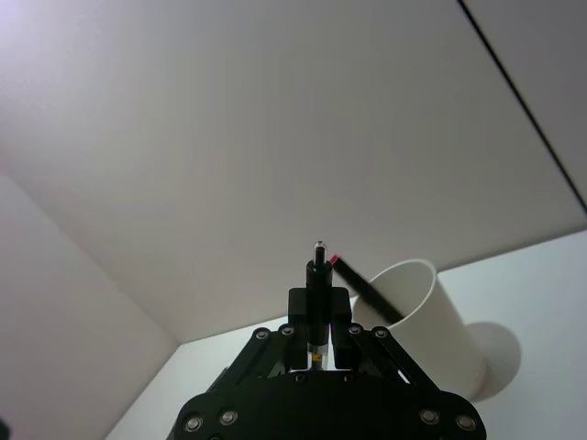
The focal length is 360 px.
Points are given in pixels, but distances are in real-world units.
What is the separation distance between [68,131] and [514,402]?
771 millimetres

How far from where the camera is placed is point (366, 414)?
0.343ft

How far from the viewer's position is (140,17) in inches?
18.18

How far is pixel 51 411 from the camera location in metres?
0.759

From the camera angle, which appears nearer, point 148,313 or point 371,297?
point 371,297

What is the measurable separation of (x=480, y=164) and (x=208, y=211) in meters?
0.427

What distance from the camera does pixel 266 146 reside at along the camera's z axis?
500mm

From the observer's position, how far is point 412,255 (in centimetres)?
50.5

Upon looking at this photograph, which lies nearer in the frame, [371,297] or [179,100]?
[371,297]

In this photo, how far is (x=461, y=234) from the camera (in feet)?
1.490

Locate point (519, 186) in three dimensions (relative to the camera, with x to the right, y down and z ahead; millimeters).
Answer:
(246, -37, 392)

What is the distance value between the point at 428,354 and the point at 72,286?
864 mm

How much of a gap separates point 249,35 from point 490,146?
0.297 m

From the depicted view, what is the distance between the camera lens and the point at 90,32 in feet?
1.670

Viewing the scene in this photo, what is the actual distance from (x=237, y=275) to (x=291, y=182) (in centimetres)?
26.9

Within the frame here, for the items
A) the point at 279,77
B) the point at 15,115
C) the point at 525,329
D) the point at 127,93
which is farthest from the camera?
the point at 15,115

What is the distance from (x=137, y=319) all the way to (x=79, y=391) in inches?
7.90

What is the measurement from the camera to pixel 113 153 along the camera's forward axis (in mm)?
644

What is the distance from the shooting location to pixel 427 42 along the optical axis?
1.147 feet

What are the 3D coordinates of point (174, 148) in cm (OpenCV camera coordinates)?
(-19.2, -11.5, 57.3)

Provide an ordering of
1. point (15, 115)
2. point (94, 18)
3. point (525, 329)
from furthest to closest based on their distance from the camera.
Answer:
point (15, 115)
point (94, 18)
point (525, 329)

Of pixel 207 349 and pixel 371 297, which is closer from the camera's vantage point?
pixel 371 297

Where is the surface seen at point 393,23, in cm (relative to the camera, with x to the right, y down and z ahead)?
(9.6, -19.4, 35.2)
